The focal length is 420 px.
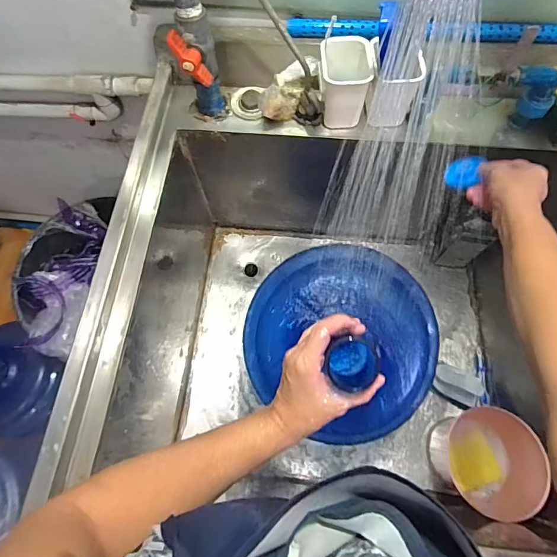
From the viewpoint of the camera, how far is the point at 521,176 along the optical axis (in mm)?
481

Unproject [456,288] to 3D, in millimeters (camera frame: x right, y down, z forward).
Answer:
(416, 15, 992)

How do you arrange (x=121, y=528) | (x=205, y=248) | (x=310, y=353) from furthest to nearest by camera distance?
(x=205, y=248) > (x=310, y=353) > (x=121, y=528)

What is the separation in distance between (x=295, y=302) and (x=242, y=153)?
2.586ft

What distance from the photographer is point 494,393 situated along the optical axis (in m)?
0.900

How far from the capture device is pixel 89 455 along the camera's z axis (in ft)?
1.712

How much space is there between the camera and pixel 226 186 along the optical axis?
1089 mm

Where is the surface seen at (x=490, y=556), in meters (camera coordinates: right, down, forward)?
(0.218, 0.278, 0.481)

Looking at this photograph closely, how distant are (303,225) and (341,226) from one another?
9.4 centimetres

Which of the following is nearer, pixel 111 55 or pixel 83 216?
pixel 111 55

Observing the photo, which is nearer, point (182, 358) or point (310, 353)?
point (310, 353)

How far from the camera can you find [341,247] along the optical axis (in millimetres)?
538

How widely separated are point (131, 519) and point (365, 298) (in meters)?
0.320

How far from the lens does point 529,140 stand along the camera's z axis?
2.122 feet

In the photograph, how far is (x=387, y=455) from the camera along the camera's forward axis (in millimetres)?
885

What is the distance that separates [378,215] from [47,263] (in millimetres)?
827

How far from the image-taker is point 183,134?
684 mm

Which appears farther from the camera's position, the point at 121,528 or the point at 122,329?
the point at 122,329

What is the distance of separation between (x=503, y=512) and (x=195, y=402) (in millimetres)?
581

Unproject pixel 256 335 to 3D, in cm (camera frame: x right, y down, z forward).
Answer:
(-3.0, 7.1, 57.3)

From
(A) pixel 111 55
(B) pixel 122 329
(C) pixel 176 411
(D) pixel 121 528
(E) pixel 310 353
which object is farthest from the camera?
(C) pixel 176 411

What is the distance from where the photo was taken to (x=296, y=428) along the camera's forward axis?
0.454 metres

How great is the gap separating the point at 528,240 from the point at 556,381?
147mm
